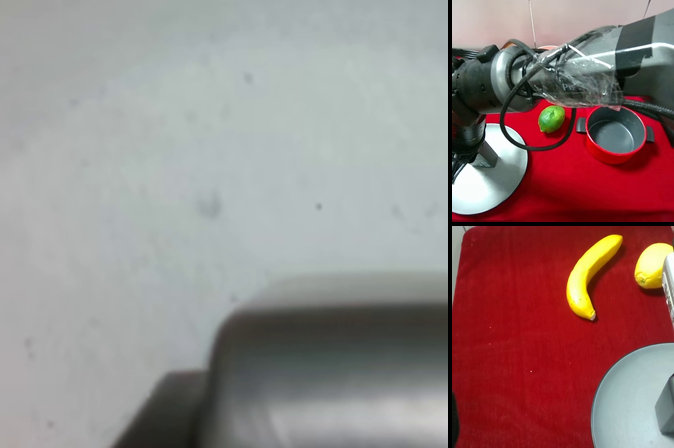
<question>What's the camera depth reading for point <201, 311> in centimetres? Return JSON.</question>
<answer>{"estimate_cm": 19.2}</answer>
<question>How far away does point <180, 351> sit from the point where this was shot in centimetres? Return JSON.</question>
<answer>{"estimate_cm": 19.2}</answer>
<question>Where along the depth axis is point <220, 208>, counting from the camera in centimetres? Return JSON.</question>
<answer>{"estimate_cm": 19.1}</answer>
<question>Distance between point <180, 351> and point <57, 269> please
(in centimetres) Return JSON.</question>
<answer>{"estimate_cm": 2.1}</answer>
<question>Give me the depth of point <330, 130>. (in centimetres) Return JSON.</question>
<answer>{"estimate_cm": 19.0}</answer>
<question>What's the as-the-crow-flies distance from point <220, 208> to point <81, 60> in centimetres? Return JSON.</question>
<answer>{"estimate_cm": 2.9}</answer>
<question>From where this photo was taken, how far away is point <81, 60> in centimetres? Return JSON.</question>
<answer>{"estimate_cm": 18.9}</answer>
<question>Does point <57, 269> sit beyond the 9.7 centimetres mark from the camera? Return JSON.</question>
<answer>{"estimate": true}</answer>
